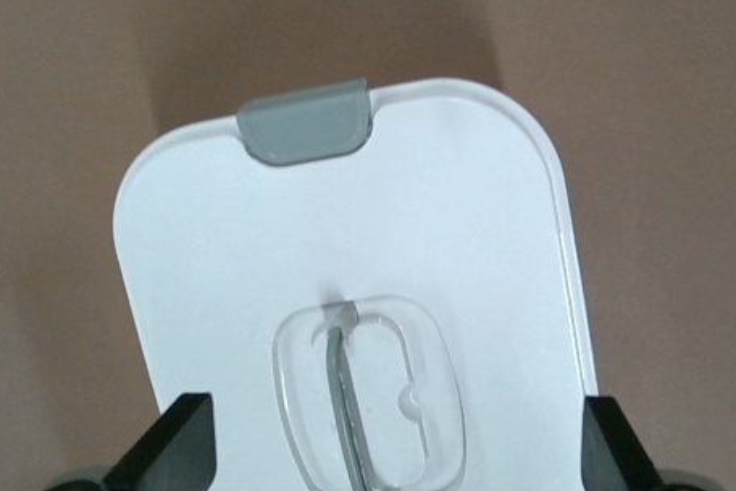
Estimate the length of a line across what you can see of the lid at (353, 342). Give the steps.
Real span ≈ 23.5 cm
Opposite edges: (151, 374), (583, 306)
Apparent span = sqrt((583 - 151)^2 + (374 - 306)^2) = 437 px
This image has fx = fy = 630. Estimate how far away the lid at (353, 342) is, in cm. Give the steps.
Depth = focal length * real span / apparent span = 630 * 23.5 / 437 = 33.9 cm
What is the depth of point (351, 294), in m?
0.32
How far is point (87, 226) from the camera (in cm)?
48.6
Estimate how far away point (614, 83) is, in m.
0.44
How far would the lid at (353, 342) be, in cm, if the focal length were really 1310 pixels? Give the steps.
Depth = focal length * real span / apparent span = 1310 * 23.5 / 437 = 70.4 cm
